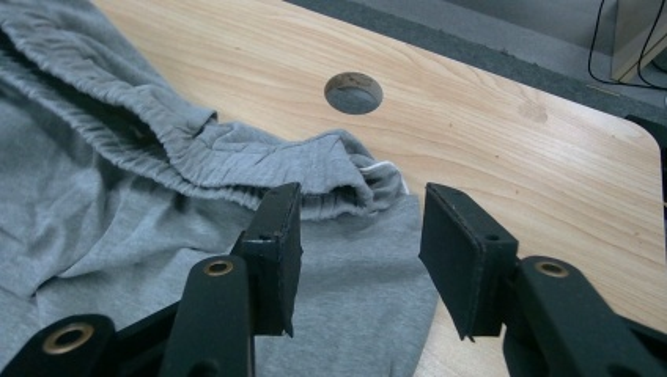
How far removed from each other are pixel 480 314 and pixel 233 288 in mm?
52

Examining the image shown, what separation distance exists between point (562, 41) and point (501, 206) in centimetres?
141.7

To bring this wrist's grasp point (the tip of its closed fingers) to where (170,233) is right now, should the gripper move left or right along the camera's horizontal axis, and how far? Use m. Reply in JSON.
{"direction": "left", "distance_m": 0.102}

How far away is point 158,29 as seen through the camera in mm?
315

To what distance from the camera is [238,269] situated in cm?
6.8

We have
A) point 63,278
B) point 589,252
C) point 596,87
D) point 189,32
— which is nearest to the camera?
point 63,278

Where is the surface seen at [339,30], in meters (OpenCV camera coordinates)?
(0.007, -0.154, 0.329)

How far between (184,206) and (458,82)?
0.817ft

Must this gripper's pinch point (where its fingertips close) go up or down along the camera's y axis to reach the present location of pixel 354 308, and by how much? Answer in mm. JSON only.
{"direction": "down", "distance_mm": 60}

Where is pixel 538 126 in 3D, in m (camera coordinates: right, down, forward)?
(0.174, -0.053, 0.285)

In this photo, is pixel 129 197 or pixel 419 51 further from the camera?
pixel 419 51

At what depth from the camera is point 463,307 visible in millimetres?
77

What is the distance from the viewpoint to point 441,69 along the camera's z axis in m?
0.311

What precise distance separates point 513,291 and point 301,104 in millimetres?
238

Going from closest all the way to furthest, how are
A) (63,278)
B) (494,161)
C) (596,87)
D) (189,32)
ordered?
(63,278) → (494,161) → (189,32) → (596,87)

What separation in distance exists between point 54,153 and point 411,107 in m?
0.262

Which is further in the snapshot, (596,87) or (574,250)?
(596,87)

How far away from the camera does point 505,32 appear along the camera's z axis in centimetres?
130.1

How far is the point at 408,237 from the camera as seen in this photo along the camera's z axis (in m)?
0.212

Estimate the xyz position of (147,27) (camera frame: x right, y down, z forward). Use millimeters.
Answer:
(-172, -151, 315)

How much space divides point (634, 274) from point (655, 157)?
11.5 centimetres

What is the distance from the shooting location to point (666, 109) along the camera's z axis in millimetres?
1144

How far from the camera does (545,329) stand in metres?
0.055

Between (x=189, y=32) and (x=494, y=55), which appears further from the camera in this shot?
(x=494, y=55)

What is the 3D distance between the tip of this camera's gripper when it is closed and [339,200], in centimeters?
8.5

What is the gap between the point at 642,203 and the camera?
25.3 cm

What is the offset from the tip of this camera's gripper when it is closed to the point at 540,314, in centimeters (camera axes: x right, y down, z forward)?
(2.6, 1.3, -5.5)
